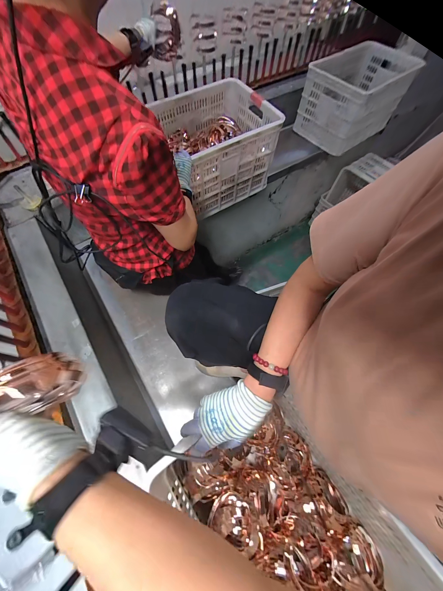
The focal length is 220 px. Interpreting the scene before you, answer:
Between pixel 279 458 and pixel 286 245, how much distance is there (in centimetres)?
131.3

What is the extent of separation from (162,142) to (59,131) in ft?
0.52

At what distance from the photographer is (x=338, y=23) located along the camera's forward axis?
2.895 ft

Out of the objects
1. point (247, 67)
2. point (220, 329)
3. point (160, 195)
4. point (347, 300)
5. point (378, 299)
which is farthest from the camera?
point (247, 67)

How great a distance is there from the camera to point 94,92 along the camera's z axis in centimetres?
31.1

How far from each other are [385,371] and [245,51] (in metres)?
1.17

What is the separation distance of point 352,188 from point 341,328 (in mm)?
1429

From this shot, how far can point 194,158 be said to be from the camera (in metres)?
0.67

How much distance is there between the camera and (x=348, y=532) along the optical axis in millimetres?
514

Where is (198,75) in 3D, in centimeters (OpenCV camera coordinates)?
(-10.1, -95.8, 94.3)

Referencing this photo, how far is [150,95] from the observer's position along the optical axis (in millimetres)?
939

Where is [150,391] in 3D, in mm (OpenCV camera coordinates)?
(-221, 298, 675)

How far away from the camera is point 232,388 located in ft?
1.35

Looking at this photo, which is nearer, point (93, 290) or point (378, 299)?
point (378, 299)

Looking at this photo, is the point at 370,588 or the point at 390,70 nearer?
the point at 370,588

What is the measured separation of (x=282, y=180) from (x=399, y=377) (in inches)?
43.74

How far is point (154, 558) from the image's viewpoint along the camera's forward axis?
0.554 feet

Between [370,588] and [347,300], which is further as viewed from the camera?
[370,588]

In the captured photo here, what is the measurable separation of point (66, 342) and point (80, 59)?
1.852 feet

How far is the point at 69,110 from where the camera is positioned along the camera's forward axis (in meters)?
0.32

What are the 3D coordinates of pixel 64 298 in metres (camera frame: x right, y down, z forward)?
(-0.441, 0.009, 0.607)

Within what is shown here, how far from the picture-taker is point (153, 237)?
565mm

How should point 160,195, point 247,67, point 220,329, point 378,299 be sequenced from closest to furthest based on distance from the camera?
point 378,299 < point 220,329 < point 160,195 < point 247,67
